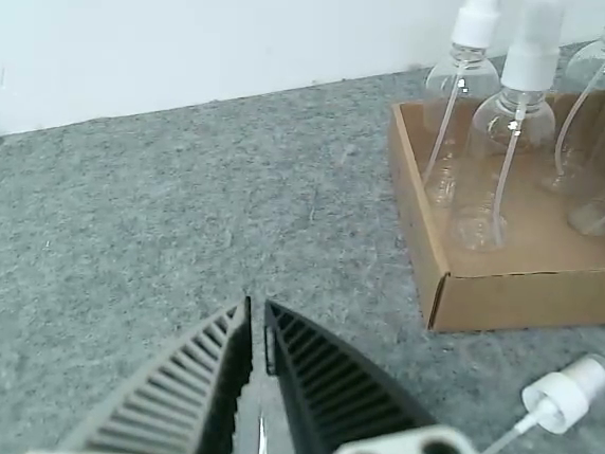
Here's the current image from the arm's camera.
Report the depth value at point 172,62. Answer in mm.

442

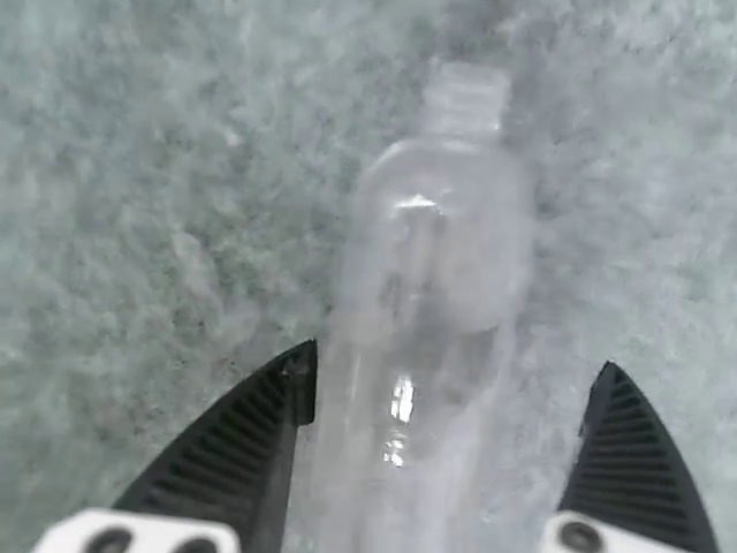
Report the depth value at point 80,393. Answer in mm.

122

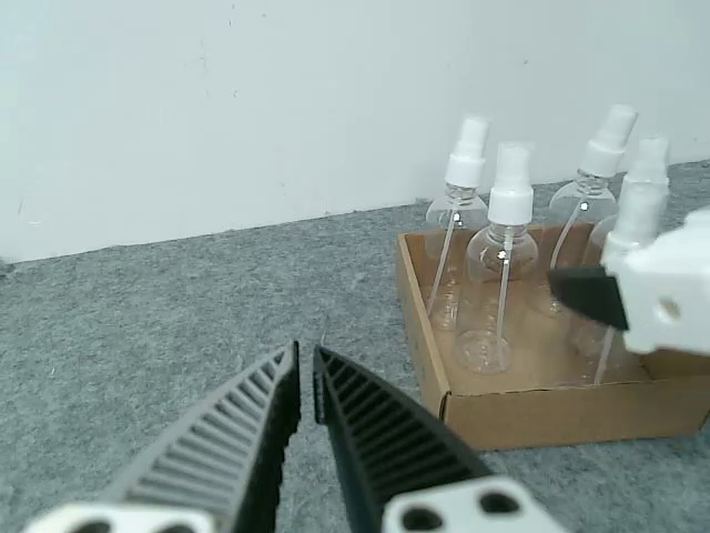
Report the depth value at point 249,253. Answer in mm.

509

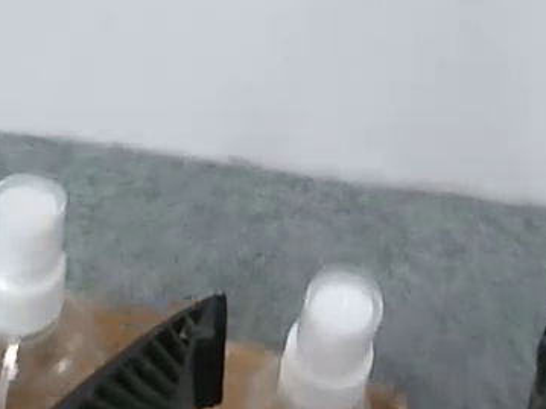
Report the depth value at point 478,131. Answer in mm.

415

